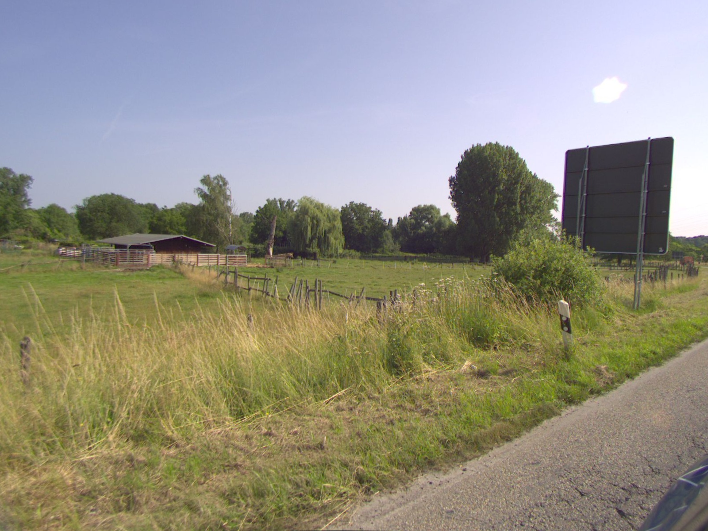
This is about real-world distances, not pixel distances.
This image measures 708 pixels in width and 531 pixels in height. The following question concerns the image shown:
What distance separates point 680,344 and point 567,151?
9.22 m

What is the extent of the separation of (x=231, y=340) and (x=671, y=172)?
1387cm

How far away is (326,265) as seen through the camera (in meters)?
72.7

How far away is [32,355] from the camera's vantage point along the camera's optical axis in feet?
34.8

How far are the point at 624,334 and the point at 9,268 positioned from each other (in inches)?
1871

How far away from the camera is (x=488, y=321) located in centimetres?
833

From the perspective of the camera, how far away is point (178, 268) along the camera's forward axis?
155 ft

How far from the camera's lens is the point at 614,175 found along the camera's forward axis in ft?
47.8

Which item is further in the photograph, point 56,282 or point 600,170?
point 56,282

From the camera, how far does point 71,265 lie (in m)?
43.2

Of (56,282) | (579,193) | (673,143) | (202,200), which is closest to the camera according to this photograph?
(673,143)

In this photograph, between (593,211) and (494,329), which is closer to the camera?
(494,329)

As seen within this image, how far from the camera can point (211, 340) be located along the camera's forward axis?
1163 cm

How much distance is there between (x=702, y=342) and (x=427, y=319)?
5686 mm

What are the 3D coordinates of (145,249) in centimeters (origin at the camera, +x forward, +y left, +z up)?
(5551, 2682, 197)

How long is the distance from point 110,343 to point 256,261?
5979 centimetres

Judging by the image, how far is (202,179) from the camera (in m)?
71.5

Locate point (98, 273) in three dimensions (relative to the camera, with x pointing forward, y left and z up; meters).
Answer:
(40.86, 24.30, -0.72)

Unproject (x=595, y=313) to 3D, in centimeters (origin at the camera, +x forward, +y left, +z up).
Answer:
(1060, -571, -109)

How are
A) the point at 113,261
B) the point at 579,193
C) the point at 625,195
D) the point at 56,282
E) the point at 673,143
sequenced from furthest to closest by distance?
1. the point at 113,261
2. the point at 56,282
3. the point at 579,193
4. the point at 625,195
5. the point at 673,143

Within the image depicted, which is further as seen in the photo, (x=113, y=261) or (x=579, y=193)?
(x=113, y=261)

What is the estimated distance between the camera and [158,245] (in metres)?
56.8

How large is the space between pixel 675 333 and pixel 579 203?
775cm
